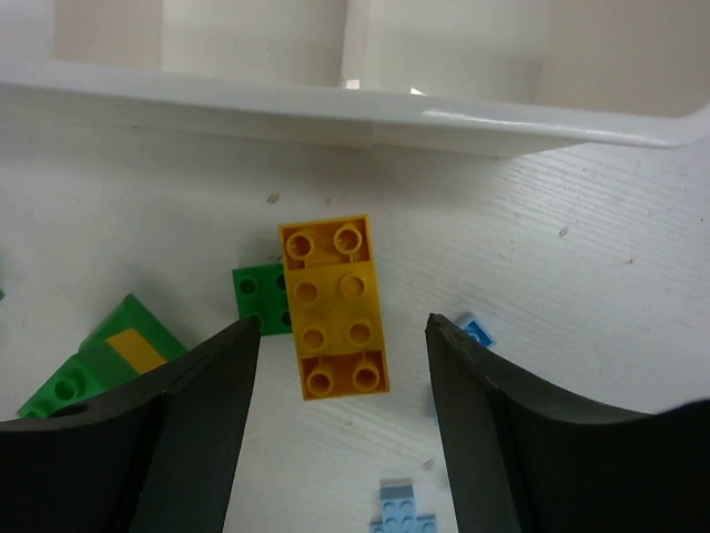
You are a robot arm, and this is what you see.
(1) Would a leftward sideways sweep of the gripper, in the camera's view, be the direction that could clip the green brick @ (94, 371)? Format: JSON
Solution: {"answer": "yes"}
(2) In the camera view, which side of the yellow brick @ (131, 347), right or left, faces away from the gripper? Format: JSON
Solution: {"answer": "left"}
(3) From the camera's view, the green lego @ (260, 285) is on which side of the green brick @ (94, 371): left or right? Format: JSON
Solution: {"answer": "right"}
